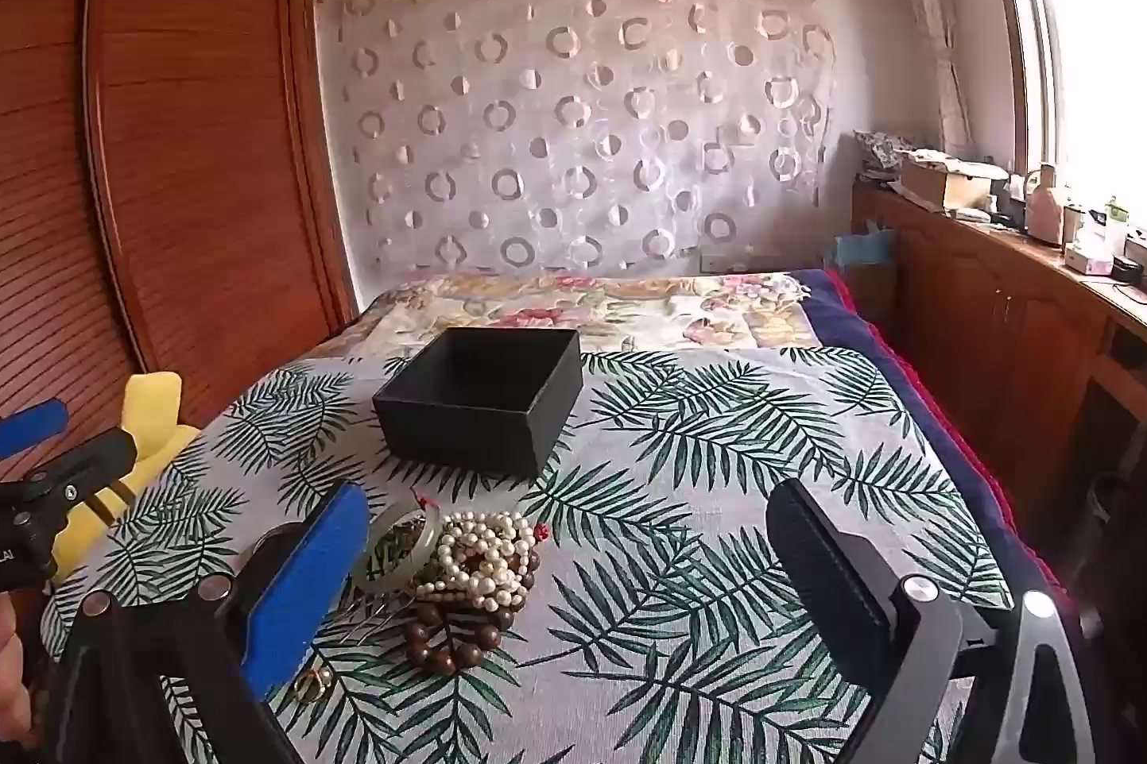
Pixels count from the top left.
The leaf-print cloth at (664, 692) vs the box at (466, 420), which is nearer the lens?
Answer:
leaf-print cloth
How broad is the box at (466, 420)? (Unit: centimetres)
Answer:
15.6
